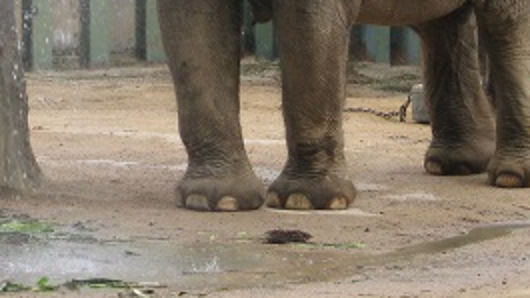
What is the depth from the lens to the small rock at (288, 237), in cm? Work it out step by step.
Edges: (264, 236), (311, 236)
True size across the view ≈ 16.1 cm
Apparent size = 311 - 264 = 47 px
Focal length ≈ 2280 px
Depth = focal length · true size / apparent size = 2280 · 16.1 / 47 = 781.0 cm
